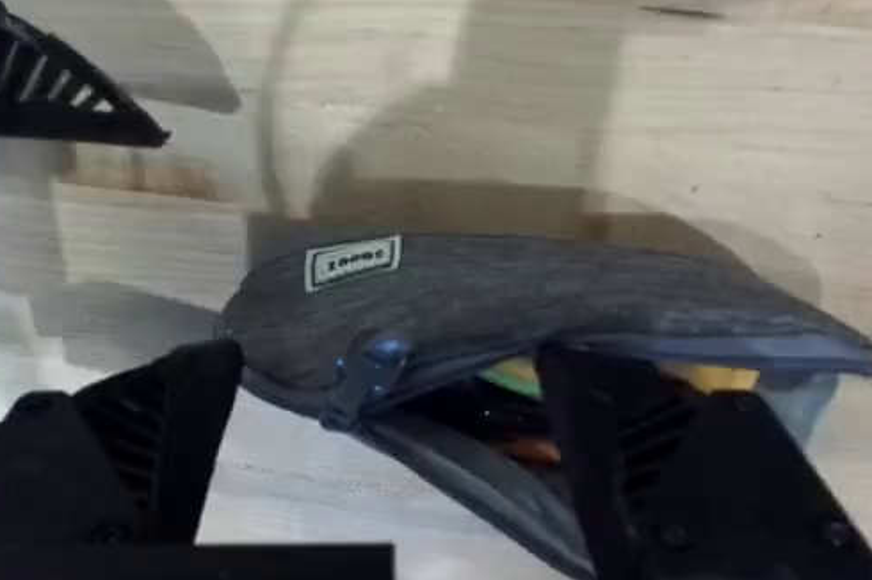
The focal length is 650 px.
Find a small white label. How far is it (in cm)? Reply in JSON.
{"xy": [342, 262], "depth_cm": 24.2}
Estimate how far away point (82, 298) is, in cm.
31.0
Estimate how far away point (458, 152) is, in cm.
26.2
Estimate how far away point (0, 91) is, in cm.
18.2
